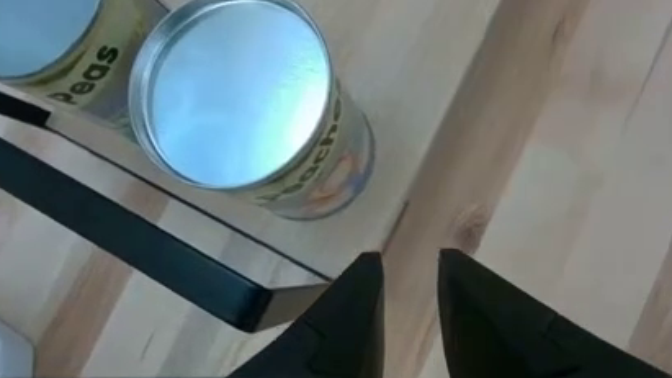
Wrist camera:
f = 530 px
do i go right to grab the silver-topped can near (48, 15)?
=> No.
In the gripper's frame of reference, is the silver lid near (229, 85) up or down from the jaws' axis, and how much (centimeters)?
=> The TCP, moving up or down in the gripper's frame to center on the silver lid near (229, 85), needs to go 2.6 centimeters up.
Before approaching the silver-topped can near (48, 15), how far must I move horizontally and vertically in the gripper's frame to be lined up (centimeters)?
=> You'd move 12.1 centimeters to the left and 4.7 centimeters up.
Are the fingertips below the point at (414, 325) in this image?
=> No.
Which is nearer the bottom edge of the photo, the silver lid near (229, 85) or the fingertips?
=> The fingertips are nearer the bottom of the photo than the silver lid near (229, 85).
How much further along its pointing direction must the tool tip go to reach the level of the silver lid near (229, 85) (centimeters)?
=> 7.5 centimeters forward.
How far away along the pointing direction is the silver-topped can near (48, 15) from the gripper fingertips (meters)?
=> About 0.098 meters, forward only.
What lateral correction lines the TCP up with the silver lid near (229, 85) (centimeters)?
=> It comes to 5.2 centimeters to the left.
